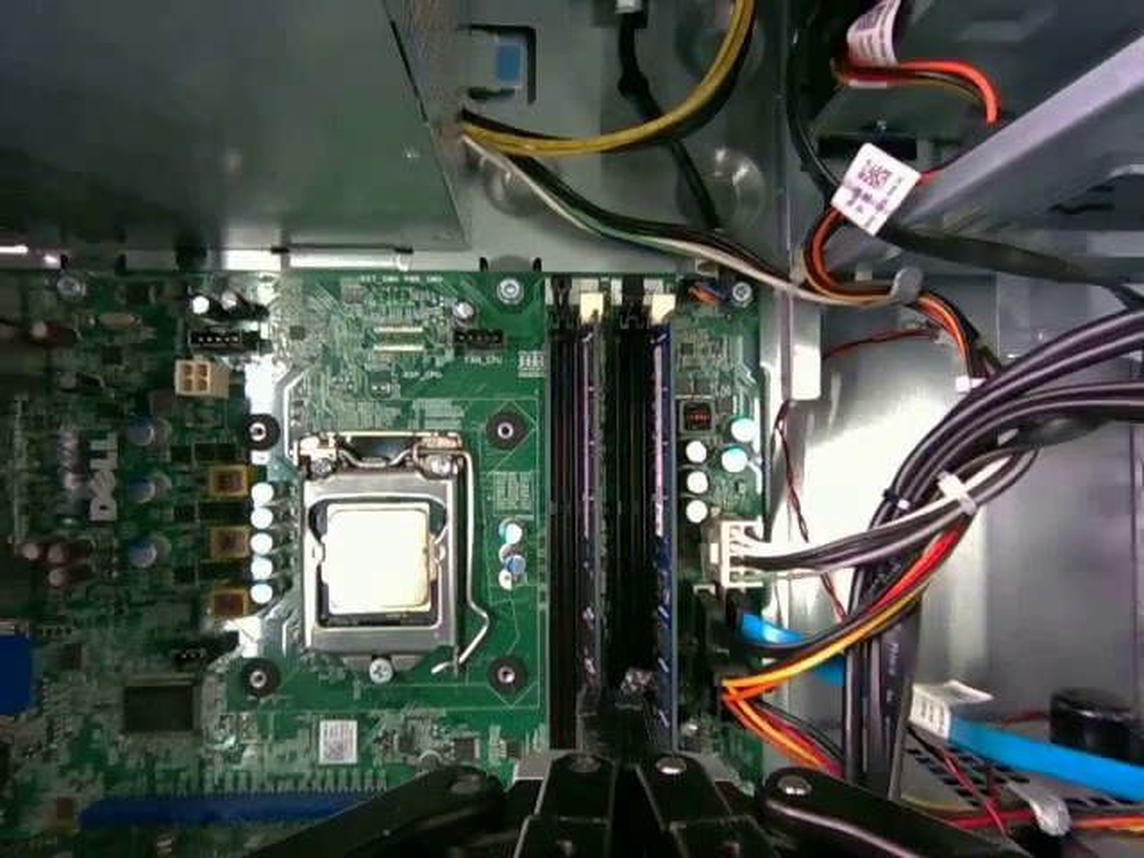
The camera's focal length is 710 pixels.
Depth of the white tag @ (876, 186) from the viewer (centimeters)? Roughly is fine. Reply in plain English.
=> Seen from the camera, the white tag @ (876, 186) lies at a depth of 15 cm.
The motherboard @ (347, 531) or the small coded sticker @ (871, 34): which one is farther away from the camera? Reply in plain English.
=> Checking the motherboard @ (347, 531) against the small coded sticker @ (871, 34), the farther from the camera turns out to be the motherboard.
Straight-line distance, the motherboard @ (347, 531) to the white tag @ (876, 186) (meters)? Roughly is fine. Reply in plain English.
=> Going straight from the motherboard @ (347, 531) to the white tag @ (876, 186) covers 0.17 m.
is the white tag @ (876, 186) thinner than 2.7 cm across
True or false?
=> true
